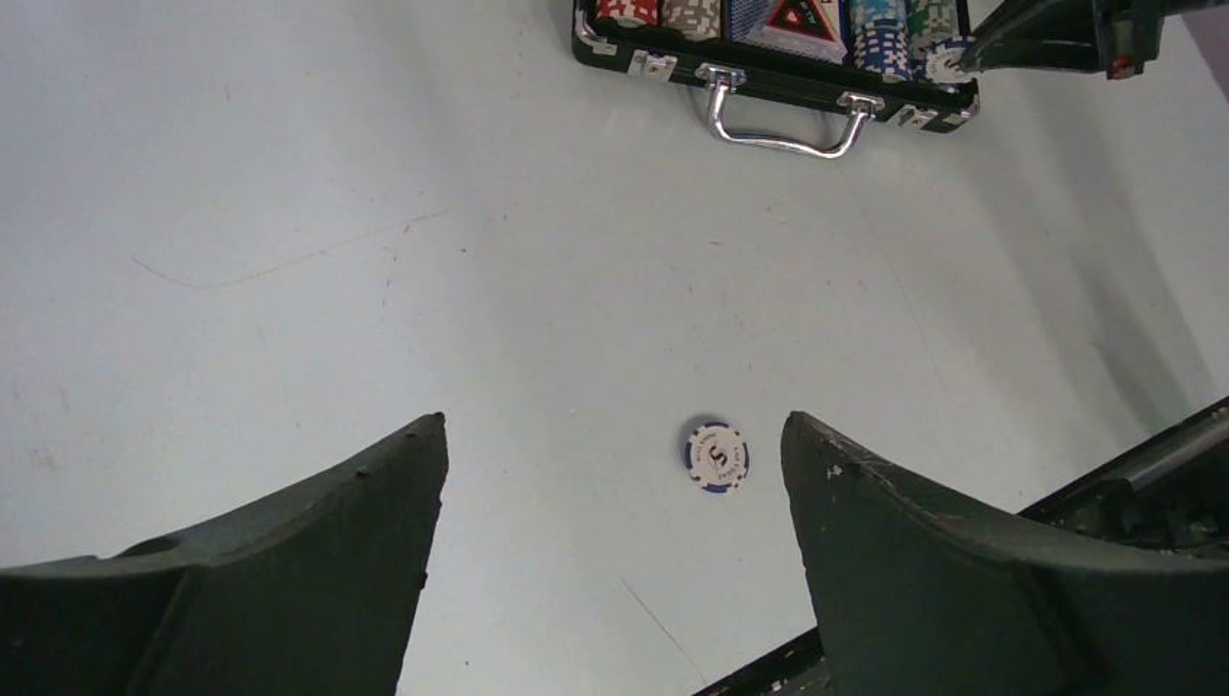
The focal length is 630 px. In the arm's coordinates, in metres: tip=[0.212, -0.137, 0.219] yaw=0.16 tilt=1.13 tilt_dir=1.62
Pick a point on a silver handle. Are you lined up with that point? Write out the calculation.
Silver handle: at (728, 79)
Spot straight below the gripper: (529, 473)
Offset right in the image ≈ 0.117 m
Offset up in the image ≈ 0.250 m
Image right, in the arm's axes = (cos(yaw), sin(yaw)) = (cos(0.16), sin(0.16)) = (0.987, 0.159)
Image up, in the arm's axes = (-sin(yaw), cos(yaw)) = (-0.159, 0.987)
Move = offset right × image right + offset up × image up = 0.117 × (0.987, 0.159) + 0.250 × (-0.159, 0.987) = (0.076, 0.265) m
New position = tip + move = (0.212, -0.137) + (0.076, 0.265) = (0.288, 0.128) m
Distance to move = √(0.076² + 0.265²) = 0.276 m
Lined up (within 0.02 m)? 0.276 ≥ 0.02, so no
